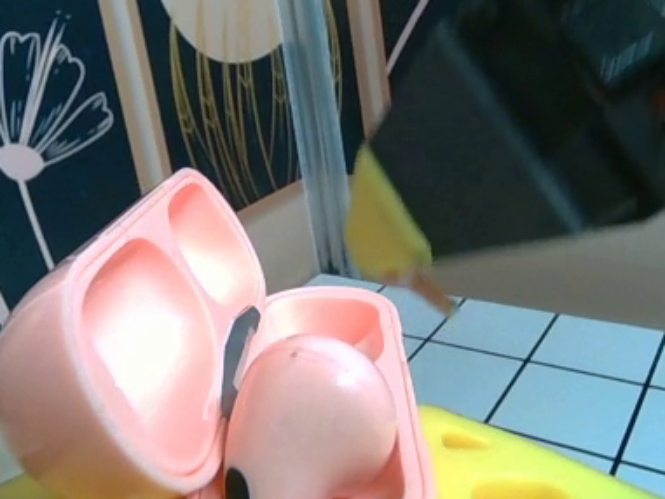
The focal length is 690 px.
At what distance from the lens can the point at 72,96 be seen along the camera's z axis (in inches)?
23.47

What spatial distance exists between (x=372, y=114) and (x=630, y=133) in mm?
704

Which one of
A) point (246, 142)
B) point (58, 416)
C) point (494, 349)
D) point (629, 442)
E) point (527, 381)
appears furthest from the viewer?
point (246, 142)

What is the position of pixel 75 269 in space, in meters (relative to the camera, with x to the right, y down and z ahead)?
(-0.023, 0.002, 0.062)

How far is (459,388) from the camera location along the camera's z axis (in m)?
0.617

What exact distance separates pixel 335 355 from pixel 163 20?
672 mm

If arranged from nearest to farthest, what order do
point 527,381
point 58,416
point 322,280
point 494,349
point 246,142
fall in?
point 58,416
point 527,381
point 494,349
point 246,142
point 322,280

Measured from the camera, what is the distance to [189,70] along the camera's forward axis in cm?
70.5

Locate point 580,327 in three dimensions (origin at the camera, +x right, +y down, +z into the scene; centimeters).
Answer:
(23.9, 7.4, 68.2)

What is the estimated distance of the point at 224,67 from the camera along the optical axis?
745 millimetres

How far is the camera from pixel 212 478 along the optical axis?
0.210ft

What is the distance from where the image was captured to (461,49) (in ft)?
0.529

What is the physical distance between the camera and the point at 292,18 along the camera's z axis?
81.1cm

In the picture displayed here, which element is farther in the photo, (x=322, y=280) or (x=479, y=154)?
(x=322, y=280)

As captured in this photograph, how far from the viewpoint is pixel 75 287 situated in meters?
0.060

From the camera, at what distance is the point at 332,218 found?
904mm

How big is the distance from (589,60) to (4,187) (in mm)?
528

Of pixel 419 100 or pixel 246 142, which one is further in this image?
pixel 246 142

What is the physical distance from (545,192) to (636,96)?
0.090 feet

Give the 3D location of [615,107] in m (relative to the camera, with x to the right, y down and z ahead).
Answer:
(0.059, -0.030, 0.144)

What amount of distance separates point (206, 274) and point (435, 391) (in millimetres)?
548

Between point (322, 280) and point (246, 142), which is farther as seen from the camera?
point (322, 280)
